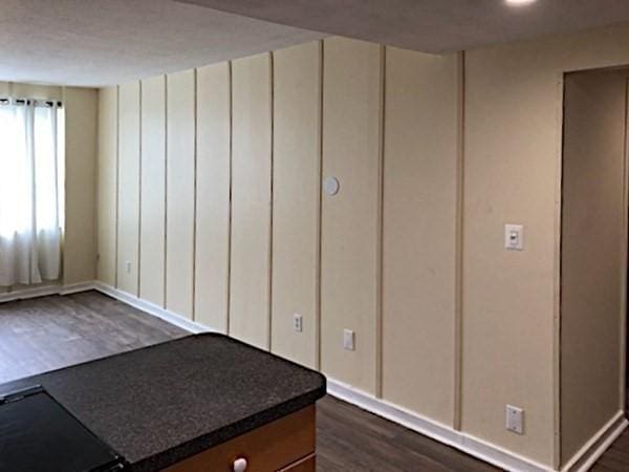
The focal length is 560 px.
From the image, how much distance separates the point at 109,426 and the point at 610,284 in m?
2.80

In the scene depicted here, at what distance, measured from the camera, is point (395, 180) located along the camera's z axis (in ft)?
10.6

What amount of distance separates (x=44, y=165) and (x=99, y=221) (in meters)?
0.84

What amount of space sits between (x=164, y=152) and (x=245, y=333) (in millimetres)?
1960

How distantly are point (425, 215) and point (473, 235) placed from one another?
12.3 inches

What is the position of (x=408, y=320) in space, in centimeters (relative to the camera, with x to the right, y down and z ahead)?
(54, 49, 324)

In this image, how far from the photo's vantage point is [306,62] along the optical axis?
3.72 meters

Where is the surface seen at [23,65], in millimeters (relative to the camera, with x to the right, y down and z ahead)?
(-2431, -1424, 4695)

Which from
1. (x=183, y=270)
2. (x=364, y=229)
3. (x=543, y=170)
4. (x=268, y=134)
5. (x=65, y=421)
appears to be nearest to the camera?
(x=65, y=421)

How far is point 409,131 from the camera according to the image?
315 centimetres

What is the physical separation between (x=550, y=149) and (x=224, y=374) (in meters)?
1.82

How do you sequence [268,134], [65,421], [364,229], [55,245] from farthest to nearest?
[55,245] > [268,134] > [364,229] > [65,421]

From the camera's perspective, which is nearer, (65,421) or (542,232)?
(65,421)

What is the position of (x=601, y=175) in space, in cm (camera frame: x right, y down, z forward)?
(147, -31, 289)

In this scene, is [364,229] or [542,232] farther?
[364,229]

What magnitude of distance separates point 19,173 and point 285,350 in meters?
3.80

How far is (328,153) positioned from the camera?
3609 millimetres

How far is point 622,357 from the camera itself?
331 centimetres

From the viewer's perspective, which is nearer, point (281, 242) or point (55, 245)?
point (281, 242)

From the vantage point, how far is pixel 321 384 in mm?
1563

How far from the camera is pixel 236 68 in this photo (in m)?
4.31

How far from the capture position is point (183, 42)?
366 centimetres

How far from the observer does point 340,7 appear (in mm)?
2062
